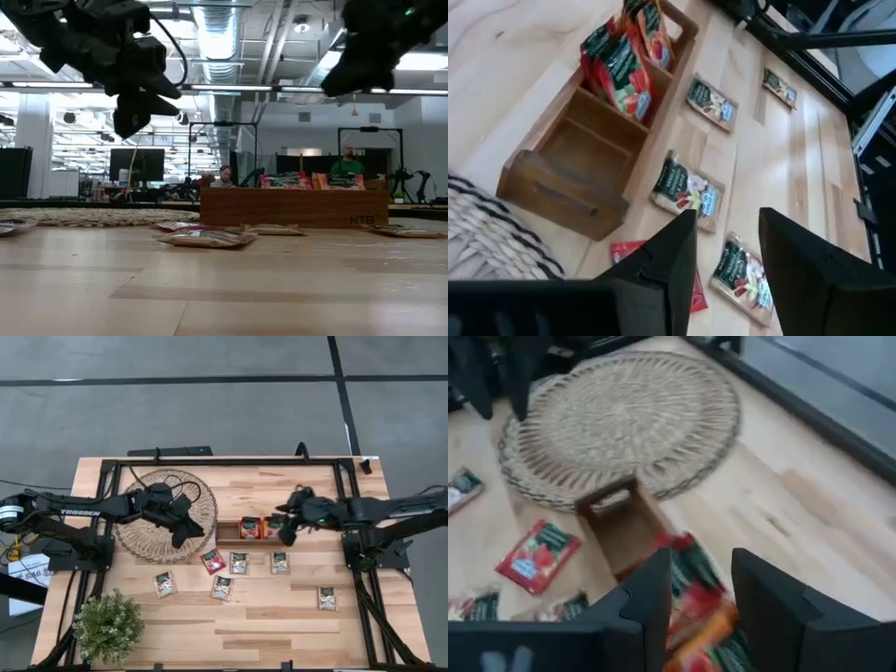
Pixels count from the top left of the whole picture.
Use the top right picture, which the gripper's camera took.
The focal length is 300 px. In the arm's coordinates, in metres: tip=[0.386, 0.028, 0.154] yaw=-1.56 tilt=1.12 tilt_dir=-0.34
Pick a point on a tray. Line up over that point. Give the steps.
Tray: at (594, 150)
Spot straight below the gripper: (591, 309)
Offset right in the picture ≈ -0.030 m
Offset up in the picture ≈ 0.118 m
Picture right, in the arm's axes = (cos(yaw), sin(yaw)) = (cos(-1.56), sin(-1.56)) = (0.011, -1.000)
Picture up, in the arm's axes = (-sin(yaw), cos(yaw)) = (1.000, 0.011)
Move = offset right × picture right + offset up × picture up = -0.030 × (0.011, -1.000) + 0.118 × (1.000, 0.011) = (0.118, 0.031) m
Goal = tip + move = (0.386, 0.028) + (0.118, 0.031) = (0.504, 0.059) m
Distance to move = √(0.118² + 0.031²) = 0.122 m
Lined up to begin with (within 0.02 m)? 0.122 ≥ 0.02, so no
